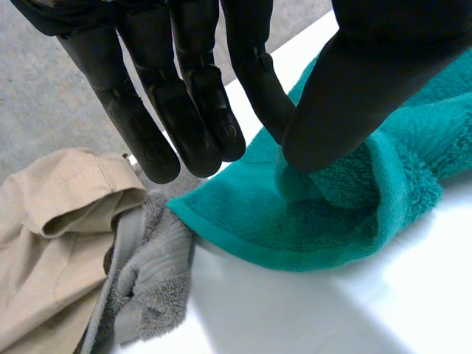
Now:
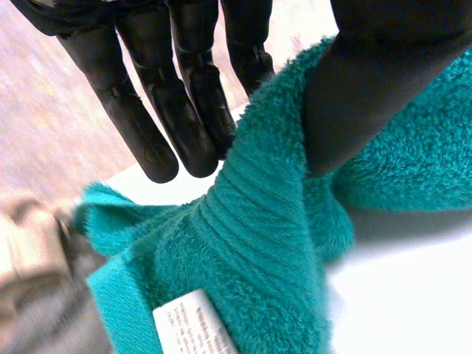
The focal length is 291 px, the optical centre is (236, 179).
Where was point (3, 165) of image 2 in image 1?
[43, 143]
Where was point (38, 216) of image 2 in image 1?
[111, 155]
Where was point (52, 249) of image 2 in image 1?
[133, 178]
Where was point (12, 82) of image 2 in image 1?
[41, 63]
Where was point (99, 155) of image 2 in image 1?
hidden
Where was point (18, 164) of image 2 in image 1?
[56, 141]
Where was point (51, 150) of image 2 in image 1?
[83, 125]
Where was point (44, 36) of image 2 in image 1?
hidden
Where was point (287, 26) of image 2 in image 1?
out of view
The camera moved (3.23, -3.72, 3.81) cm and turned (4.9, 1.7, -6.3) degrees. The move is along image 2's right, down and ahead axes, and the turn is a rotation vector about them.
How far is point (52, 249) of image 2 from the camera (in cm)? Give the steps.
Same point in image 1: (133, 178)
Lens distortion: small
Without the rotation = (133, 178) rotated by (-4.9, -1.7, 6.3) degrees = (122, 191)
Shift in x = 122 - 52 = 70 px
Pixels from centre = 122 - 236 = -114 px
Depth = (focal length * move right - pixels from centre * move ahead) / shift = (291 * 3.23 - (-114) * 3.81) / 70 = (939.93 - (-434.34)) / 70 = 1374.27 / 70 = 19.6 cm
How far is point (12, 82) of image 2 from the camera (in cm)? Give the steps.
Same point in image 1: (41, 63)
Lens distortion: small
Without the rotation = (41, 63) rotated by (-4.9, -1.7, 6.3) degrees = (47, 68)
Shift in x = 47 - 12 = 35 px
Pixels from centre = 47 - 236 = -189 px
Depth = (focal length * move right - pixels from centre * move ahead) / shift = (291 * 3.23 - (-189) * 3.81) / 35 = (939.93 - (-720.09)) / 35 = 1660.02 / 35 = 47.4 cm
